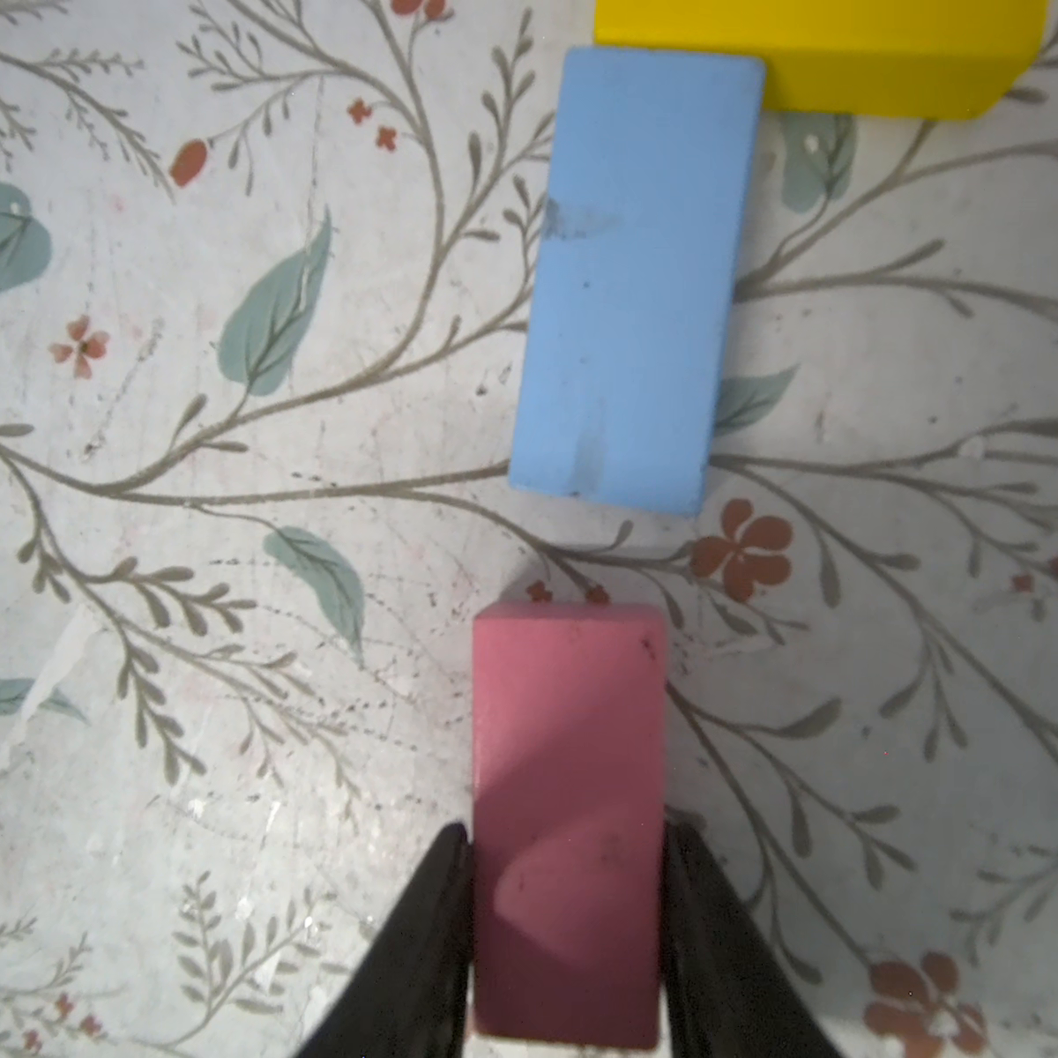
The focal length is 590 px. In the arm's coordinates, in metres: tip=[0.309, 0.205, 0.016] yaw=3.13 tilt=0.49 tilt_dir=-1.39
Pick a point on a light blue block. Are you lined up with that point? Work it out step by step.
Light blue block: pixel (638, 275)
Spot straight below the gripper: (577, 857)
Gap right in the image ≈ 0.009 m
Gap up in the image ≈ 0.083 m
Image right, in the arm's axes = (cos(yaw), sin(yaw)) = (cos(3.13), sin(3.13)) = (-1.000, 0.012)
Image up, in the arm's axes = (-sin(yaw), cos(yaw)) = (-0.012, -1.000)
Move = gap right · image right + gap up · image up = 0.009 · (-1.000, 0.012) + 0.083 · (-0.012, -1.000) = (-0.010, -0.083) m
Target = tip + move = (0.309, 0.205) + (-0.010, -0.083) = (0.299, 0.122) m
Distance to move = √((-0.010)² + (-0.083)²) = 0.084 m
Lined up (within 0.02 m)? 0.084 ≥ 0.02, so no
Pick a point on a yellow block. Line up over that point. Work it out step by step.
Yellow block: pixel (816, 55)
Spot straight below the gripper: (577, 857)
Gap right in the image ≈ 0.034 m
Gap up in the image ≈ 0.111 m
Image right, in the arm's axes = (cos(yaw), sin(yaw)) = (cos(3.13), sin(3.13)) = (-1.000, 0.012)
Image up, in the arm's axes = (-sin(yaw), cos(yaw)) = (-0.012, -1.000)
Move = gap right · image right + gap up · image up = 0.034 · (-1.000, 0.012) + 0.111 · (-0.012, -1.000) = (-0.035, -0.111) m
Target = tip + move = (0.309, 0.205) + (-0.035, -0.111) = (0.274, 0.094) m
Distance to move = √((-0.035)² + (-0.111)²) = 0.116 m
Lined up before moving (within 0.02 m)? 0.116 ≥ 0.02, so no
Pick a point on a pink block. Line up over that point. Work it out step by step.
Pink block: pixel (569, 823)
Spot straight below the gripper: (577, 857)
Gap right in the image ≈ 0.000 m
Gap up in the image ≈ 0.009 m
Image right, in the arm's axes = (cos(yaw), sin(yaw)) = (cos(3.13), sin(3.13)) = (-1.000, 0.012)
Image up, in the arm's axes = (-sin(yaw), cos(yaw)) = (-0.012, -1.000)
Move = gap right · image right + gap up · image up = 0.000 · (-1.000, 0.012) + 0.009 · (-0.012, -1.000) = (0.000, -0.009) m
Target = tip + move = (0.309, 0.205) + (0.000, -0.009) = (0.309, 0.196) m
Distance to move = √(0.000² + (-0.009)²) = 0.009 m
Lined up before moving (within 0.02 m)? 0.009 < 0.02, so yes
